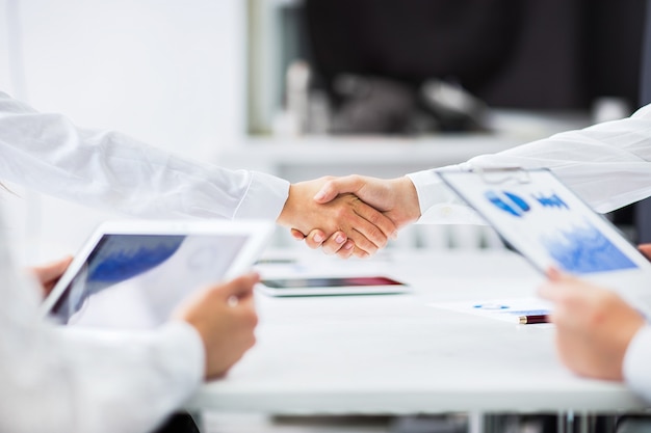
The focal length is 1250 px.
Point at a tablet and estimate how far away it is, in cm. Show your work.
Pixel: (150, 268)
Edges: (42, 305), (272, 228)
Apparent size = sqrt((272 - 42)**2 + (305 - 228)**2) = 243 px
Physical size ~ 22.5 cm
Distance = focal length * physical size / apparent size = 1250 * 22.5 / 243 = 115.7 cm
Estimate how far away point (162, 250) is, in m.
1.16
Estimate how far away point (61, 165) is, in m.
1.44
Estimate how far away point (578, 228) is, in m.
1.17
